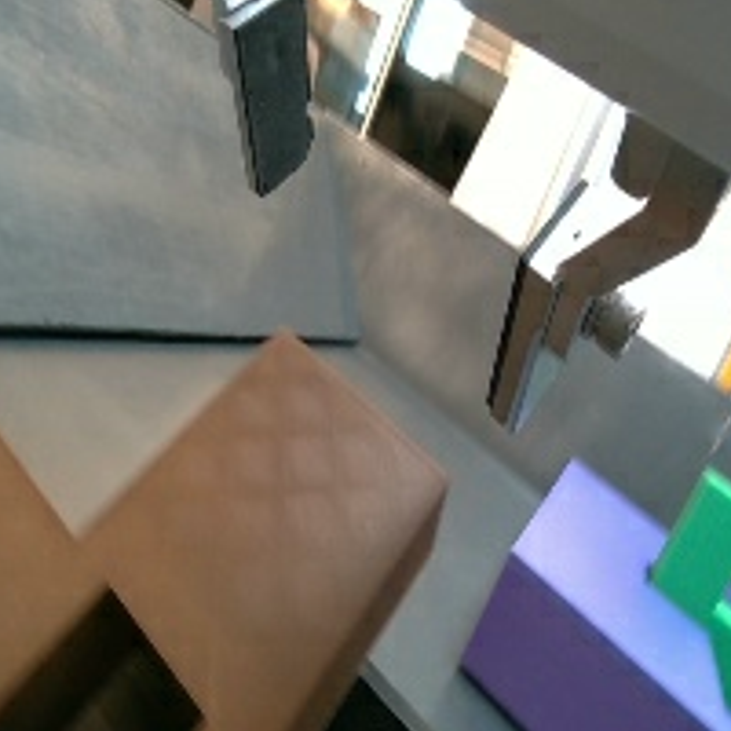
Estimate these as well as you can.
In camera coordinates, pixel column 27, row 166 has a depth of 301 mm.
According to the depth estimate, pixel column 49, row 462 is 230 mm from the camera.
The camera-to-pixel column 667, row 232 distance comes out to 96 mm.
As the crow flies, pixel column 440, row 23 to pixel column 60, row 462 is 2546 mm.
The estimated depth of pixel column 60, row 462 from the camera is 234 mm.
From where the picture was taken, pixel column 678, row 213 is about 93 mm away.
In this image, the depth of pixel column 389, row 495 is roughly 144 mm.
